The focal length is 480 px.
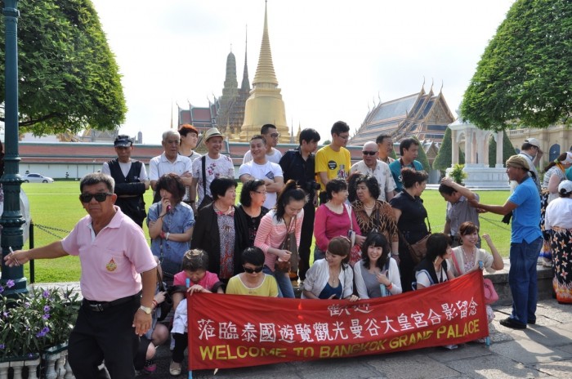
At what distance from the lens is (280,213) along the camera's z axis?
4.62 meters

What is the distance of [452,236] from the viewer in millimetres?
5789

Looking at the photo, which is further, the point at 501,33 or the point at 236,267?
the point at 501,33

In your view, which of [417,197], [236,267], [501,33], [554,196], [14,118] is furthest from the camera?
[501,33]

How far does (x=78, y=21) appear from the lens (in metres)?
7.55

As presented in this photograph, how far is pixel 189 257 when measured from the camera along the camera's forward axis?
4.04 meters

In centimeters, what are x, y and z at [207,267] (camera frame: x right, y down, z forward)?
(-71, 71, 443)

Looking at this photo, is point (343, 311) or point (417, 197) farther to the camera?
point (417, 197)

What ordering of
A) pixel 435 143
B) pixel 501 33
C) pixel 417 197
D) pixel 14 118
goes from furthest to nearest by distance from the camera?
1. pixel 435 143
2. pixel 501 33
3. pixel 417 197
4. pixel 14 118

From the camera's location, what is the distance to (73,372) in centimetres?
296

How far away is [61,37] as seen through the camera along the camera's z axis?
695 cm

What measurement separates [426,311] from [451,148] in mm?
44304

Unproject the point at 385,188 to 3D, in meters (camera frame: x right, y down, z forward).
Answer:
(1.25, -0.02, 6.10)

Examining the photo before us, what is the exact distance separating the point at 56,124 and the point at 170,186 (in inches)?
215

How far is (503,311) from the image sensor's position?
5.99 metres

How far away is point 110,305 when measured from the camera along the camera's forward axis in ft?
9.54

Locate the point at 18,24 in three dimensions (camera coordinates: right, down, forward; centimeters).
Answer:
(-356, -220, 644)

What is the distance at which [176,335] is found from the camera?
396cm

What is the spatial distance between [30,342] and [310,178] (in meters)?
3.62

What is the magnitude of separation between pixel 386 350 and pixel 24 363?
2923mm

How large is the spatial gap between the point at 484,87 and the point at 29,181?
41037 mm

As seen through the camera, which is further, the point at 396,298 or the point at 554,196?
the point at 554,196

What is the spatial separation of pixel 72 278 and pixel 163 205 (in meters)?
3.24
